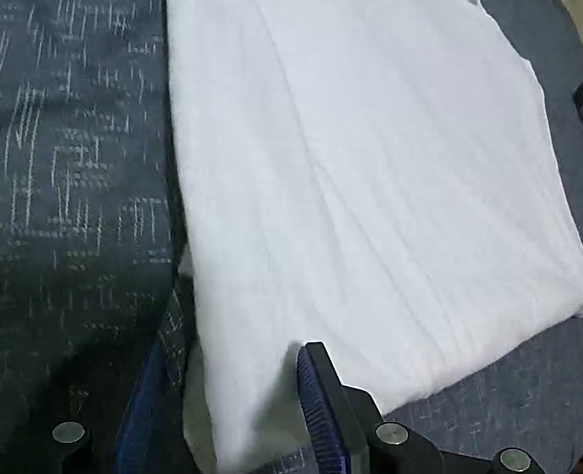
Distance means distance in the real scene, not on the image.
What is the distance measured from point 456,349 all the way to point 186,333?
0.156 metres

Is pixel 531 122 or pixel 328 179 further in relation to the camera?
pixel 531 122

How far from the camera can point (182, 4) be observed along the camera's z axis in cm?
16.4

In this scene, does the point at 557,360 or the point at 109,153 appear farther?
the point at 557,360

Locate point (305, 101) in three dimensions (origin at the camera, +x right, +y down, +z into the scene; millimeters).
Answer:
(8, -65, 200)

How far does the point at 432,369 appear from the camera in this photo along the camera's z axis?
20.7 cm

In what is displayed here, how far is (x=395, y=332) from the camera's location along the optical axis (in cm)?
19.6

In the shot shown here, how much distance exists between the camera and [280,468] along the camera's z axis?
0.153 m

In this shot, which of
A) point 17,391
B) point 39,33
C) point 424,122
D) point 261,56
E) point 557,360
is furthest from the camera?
point 557,360

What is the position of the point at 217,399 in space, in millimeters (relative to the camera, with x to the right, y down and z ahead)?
(-23, 52, 129)

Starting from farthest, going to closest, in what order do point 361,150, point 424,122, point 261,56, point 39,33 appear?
point 424,122 > point 361,150 > point 261,56 > point 39,33

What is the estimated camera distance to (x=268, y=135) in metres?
0.173

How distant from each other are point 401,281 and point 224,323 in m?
0.109

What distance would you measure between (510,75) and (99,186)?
0.462 meters

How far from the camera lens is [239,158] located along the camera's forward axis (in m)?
0.162

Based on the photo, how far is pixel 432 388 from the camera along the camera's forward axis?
20.8cm

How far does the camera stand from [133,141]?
14.4 cm

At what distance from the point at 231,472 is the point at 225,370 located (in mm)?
36

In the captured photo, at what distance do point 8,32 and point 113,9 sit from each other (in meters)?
0.046

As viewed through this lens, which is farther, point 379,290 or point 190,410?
point 379,290

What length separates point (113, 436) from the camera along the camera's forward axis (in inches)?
2.93

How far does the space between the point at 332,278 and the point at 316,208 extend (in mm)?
30

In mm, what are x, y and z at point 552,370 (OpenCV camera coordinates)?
(275, 133, 367)
